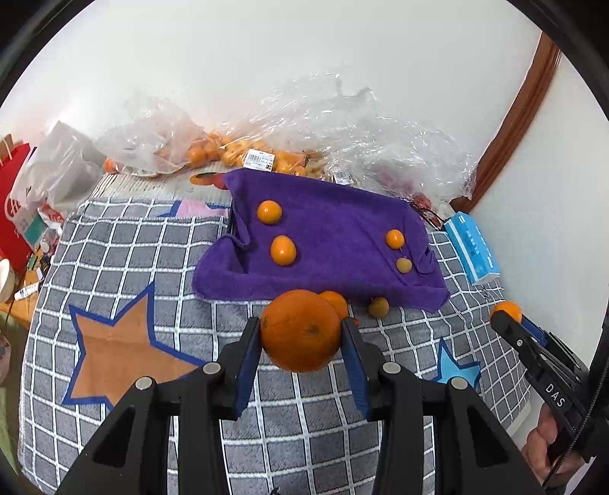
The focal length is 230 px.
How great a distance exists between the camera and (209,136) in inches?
15.50

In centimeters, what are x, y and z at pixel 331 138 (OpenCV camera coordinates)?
(5.8, -24.0, 39.6)

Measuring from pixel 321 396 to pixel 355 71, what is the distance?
0.546 meters

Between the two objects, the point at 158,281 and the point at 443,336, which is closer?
the point at 158,281

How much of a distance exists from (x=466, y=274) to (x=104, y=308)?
608 mm

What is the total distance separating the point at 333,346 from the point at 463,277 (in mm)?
417

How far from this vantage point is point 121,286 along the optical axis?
0.223 m

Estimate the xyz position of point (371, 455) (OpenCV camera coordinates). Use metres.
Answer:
(0.078, 0.210, 0.185)

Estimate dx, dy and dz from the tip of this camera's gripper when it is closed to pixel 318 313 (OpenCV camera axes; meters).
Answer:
(0.009, -0.012, -0.024)

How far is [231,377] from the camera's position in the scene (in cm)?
7.2

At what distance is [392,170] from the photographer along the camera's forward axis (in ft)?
1.269

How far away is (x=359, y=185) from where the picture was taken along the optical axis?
0.411 m

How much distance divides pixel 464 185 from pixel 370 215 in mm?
308

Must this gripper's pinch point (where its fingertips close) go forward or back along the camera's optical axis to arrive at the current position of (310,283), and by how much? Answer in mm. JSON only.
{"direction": "forward", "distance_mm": 129}

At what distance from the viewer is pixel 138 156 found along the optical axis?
24.3 cm

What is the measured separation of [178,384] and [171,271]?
21.9 centimetres

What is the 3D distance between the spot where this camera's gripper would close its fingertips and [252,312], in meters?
0.139

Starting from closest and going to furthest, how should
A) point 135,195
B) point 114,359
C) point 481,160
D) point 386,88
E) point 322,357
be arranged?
point 322,357, point 114,359, point 135,195, point 386,88, point 481,160

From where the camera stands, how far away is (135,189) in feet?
1.024

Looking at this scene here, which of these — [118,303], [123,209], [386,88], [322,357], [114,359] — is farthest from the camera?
[386,88]

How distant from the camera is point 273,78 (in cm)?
34.3

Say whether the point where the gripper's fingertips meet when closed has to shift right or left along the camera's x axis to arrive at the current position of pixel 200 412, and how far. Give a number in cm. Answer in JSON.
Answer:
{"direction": "left", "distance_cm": 2.9}

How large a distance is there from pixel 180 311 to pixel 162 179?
254 millimetres

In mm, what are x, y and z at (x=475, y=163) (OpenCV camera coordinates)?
(546, -315, 527)

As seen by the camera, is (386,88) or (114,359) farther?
(386,88)

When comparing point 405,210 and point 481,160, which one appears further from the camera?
point 481,160

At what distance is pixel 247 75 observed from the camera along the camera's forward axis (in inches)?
12.99
